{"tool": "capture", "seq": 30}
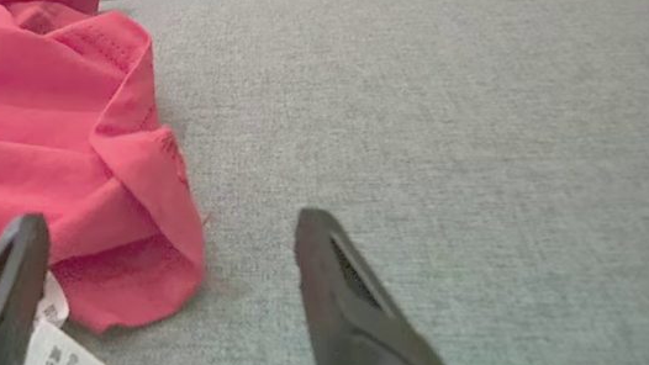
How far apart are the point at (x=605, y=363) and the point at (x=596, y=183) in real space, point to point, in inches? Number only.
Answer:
2.2
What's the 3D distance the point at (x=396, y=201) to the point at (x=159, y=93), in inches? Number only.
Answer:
3.9
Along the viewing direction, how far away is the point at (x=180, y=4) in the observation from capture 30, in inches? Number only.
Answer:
12.0
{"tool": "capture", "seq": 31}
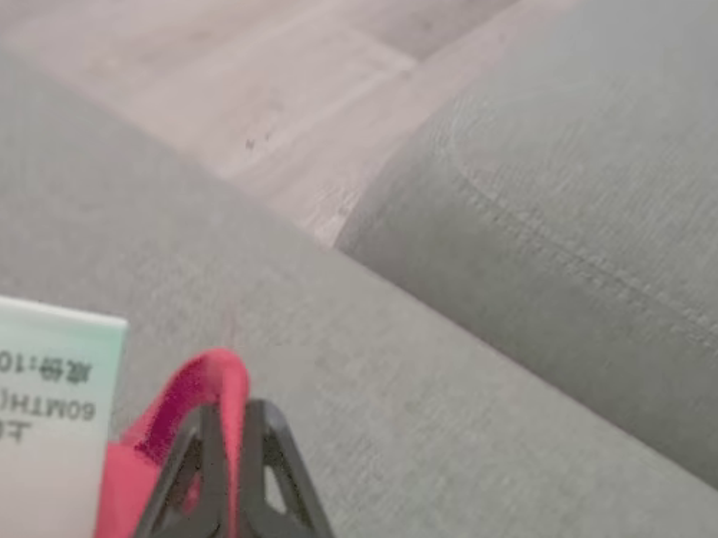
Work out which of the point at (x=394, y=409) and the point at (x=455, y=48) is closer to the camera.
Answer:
point at (x=394, y=409)
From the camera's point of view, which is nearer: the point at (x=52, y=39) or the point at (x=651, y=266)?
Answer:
point at (x=651, y=266)
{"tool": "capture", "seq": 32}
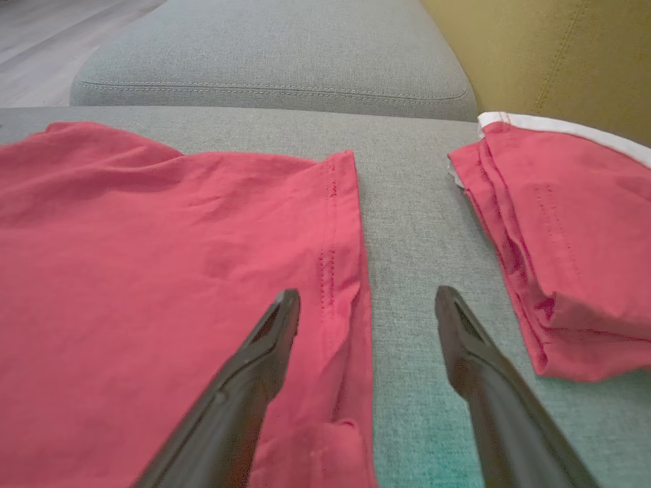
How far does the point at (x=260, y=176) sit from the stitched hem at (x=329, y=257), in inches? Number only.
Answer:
2.9
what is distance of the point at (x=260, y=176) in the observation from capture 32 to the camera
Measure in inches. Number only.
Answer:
7.6
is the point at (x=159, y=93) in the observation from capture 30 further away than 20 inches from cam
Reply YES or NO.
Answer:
NO
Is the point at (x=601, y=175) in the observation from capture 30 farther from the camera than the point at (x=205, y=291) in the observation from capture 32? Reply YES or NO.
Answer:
YES
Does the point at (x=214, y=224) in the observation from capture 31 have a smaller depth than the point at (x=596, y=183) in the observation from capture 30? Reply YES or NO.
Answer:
NO
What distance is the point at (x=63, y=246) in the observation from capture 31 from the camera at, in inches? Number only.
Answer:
9.2
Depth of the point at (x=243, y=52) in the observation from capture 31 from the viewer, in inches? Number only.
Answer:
41.1
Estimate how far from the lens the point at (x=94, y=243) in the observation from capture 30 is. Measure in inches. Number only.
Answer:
5.2
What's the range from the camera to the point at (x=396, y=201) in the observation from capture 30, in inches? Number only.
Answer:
6.8
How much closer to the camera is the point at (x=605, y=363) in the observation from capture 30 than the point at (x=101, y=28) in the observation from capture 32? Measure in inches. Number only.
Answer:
63.7
